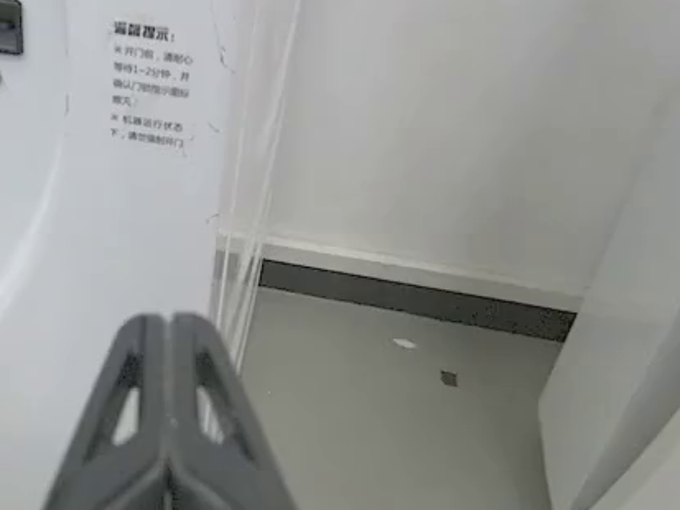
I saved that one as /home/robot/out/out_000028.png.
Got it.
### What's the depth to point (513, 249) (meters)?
~0.933 meters

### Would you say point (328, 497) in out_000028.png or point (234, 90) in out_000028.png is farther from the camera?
point (328, 497) in out_000028.png

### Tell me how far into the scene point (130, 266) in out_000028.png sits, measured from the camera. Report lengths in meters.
~0.343 meters

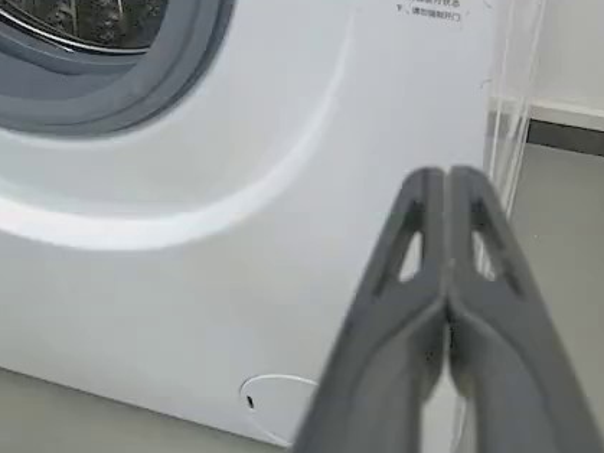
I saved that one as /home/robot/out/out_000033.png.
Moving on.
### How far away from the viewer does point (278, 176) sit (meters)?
~0.420 meters

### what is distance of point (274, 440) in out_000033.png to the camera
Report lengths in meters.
~0.636 meters

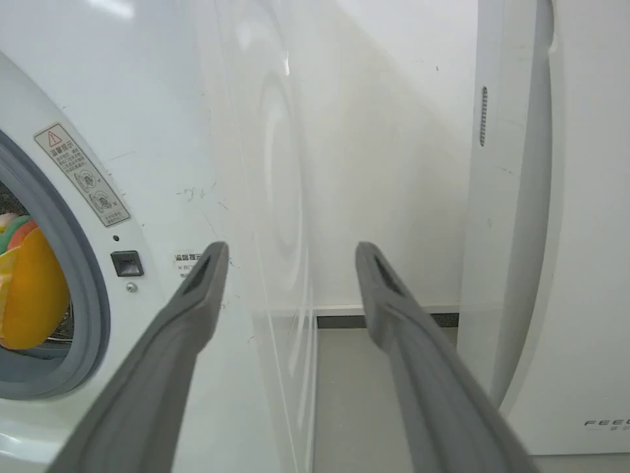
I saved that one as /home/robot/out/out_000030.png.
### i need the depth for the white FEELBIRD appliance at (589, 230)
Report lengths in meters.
~0.364 meters

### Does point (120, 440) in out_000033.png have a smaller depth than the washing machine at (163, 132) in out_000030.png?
no

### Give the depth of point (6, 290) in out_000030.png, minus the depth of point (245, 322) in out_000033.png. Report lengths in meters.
-0.236 meters

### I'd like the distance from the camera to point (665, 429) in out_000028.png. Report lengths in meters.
~0.617 meters

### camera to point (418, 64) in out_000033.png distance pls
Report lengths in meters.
~0.322 meters

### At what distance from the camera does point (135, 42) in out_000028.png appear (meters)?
~0.289 meters

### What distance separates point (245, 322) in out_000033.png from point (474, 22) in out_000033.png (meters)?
~0.294 meters

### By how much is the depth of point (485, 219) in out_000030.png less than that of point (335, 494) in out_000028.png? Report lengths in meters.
0.257 meters

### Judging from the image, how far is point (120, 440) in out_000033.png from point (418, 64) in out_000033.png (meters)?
~0.502 meters

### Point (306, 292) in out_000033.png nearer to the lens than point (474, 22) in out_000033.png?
no

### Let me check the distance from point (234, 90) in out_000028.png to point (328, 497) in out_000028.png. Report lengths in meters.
~0.530 meters

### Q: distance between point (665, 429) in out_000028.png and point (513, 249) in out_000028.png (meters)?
~0.343 meters

